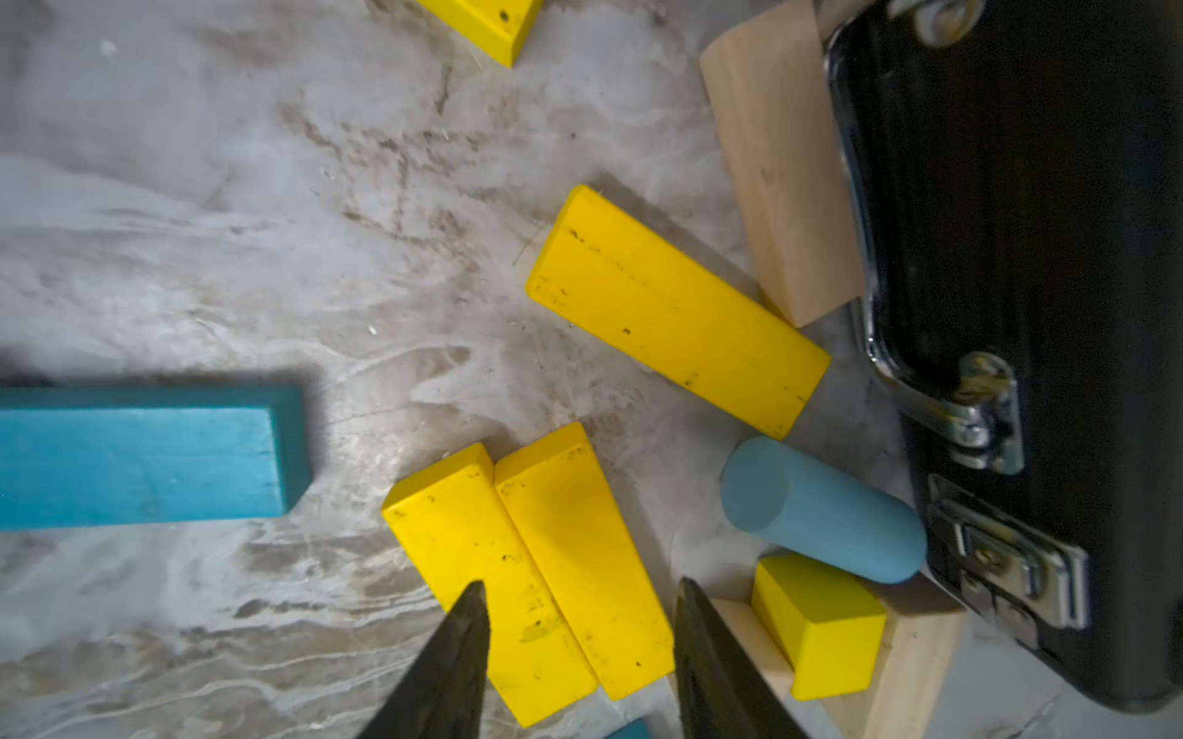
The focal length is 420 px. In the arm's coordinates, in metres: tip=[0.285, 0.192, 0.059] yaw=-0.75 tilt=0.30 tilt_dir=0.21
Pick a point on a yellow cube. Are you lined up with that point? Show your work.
Yellow cube: pixel (823, 619)
Going straight down, the gripper lands at: (567, 526)
Gap right in the image ≈ 0.082 m
Gap up in the image ≈ -0.033 m
Image right, in the arm's axes = (cos(yaw), sin(yaw)) = (cos(-0.75), sin(-0.75)) = (0.732, -0.682)
Image up, in the arm's axes = (-sin(yaw), cos(yaw)) = (0.682, 0.732)
Move = gap right × image right + gap up × image up = 0.082 × (0.732, -0.682) + (-0.033) × (0.682, 0.732) = (0.038, -0.080) m
Target = tip + move = (0.285, 0.192) + (0.038, -0.080) = (0.323, 0.112) m
Distance to move = √(0.038² + (-0.080)²) = 0.089 m
Lined up (within 0.02 m)? 0.089 ≥ 0.02, so no
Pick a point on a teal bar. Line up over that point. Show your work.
Teal bar: pixel (108, 455)
Going straight down, the gripper lands at: (567, 526)
Gap right in the image ≈ -0.109 m
Gap up in the image ≈ 0.030 m
Image right, in the arm's axes = (cos(yaw), sin(yaw)) = (cos(-0.75), sin(-0.75)) = (0.732, -0.682)
Image up, in the arm's axes = (-sin(yaw), cos(yaw)) = (0.682, 0.732)
Move = gap right × image right + gap up × image up = -0.109 × (0.732, -0.682) + 0.030 × (0.682, 0.732) = (-0.059, 0.096) m
Target = tip + move = (0.285, 0.192) + (-0.059, 0.096) = (0.226, 0.288) m
Distance to move = √((-0.059)² + 0.096²) = 0.113 m
Lined up before moving (within 0.02 m)? 0.113 ≥ 0.02, so no
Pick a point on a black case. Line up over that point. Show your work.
Black case: pixel (1012, 129)
Going straight down, the gripper lands at: (567, 526)
Gap right in the image ≈ 0.088 m
Gap up in the image ≈ 0.097 m
Image right, in the arm's axes = (cos(yaw), sin(yaw)) = (cos(-0.75), sin(-0.75)) = (0.732, -0.682)
Image up, in the arm's axes = (-sin(yaw), cos(yaw)) = (0.682, 0.732)
Move = gap right × image right + gap up × image up = 0.088 × (0.732, -0.682) + 0.097 × (0.682, 0.732) = (0.131, 0.011) m
Target = tip + move = (0.285, 0.192) + (0.131, 0.011) = (0.416, 0.203) m
Distance to move = √(0.131² + 0.011²) = 0.131 m
Lined up before moving (within 0.02 m)? 0.131 ≥ 0.02, so no
